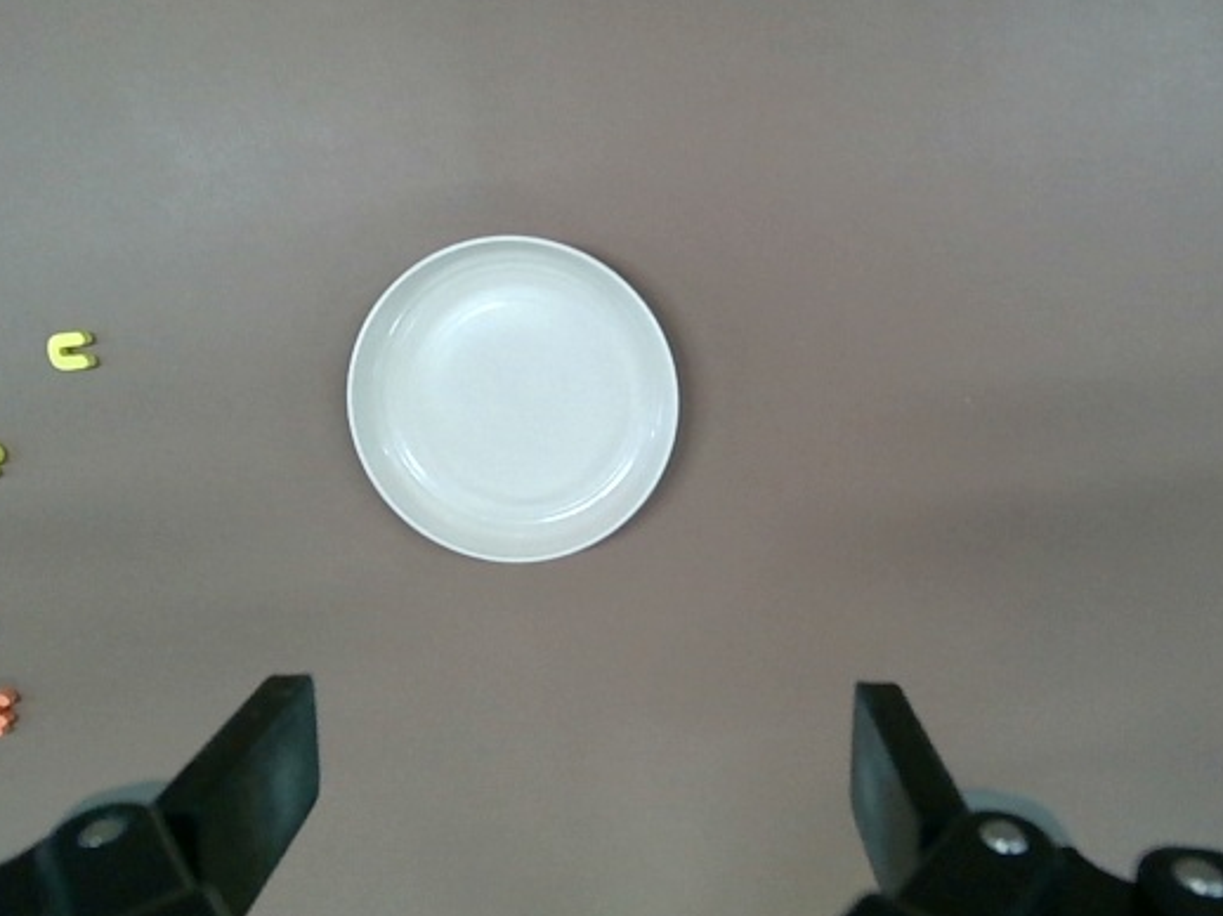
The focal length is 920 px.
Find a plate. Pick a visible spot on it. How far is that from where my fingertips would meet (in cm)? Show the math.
Where the fingertips would meet: at (592, 702), depth ≈ 16.4 cm
Plate: at (513, 383), depth ≈ 56.5 cm
Forward = object depth - fingertip depth = 56.5 - 16.4 = 40.1 cm
Right of the fingertips ≈ -7.5 cm
Down from the fingertips ≈ -5.1 cm
Straight-line distance = sqrt(forward^2 + right^2 + down^2) = sqrt(40.1^2 + (-7.5)^2 + (-5.1)^2) = 41.1 cm
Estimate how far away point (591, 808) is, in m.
0.613
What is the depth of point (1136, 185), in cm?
54.4
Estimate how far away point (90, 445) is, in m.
0.583
